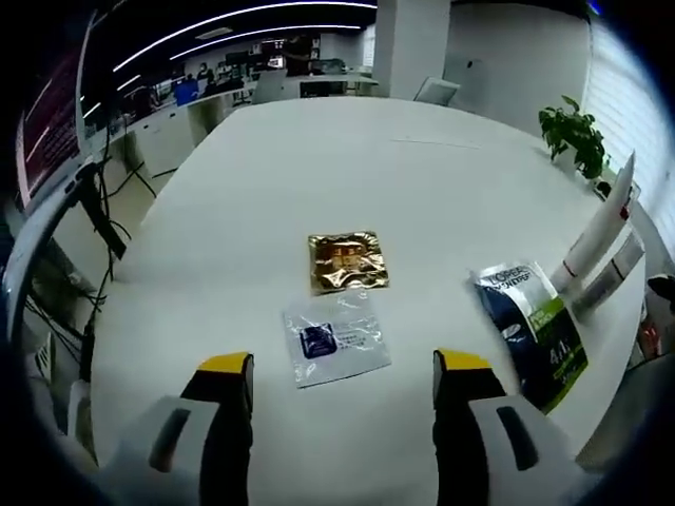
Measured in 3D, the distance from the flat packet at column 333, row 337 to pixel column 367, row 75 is 502.3 cm.
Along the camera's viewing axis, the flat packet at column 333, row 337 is 14.9 cm out.
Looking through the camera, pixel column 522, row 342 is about 13.1 cm away.
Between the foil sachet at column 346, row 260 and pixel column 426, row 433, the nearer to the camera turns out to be pixel column 426, row 433.
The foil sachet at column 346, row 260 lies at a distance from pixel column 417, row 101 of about 103.5 cm.
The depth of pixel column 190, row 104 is 148.6 cm.
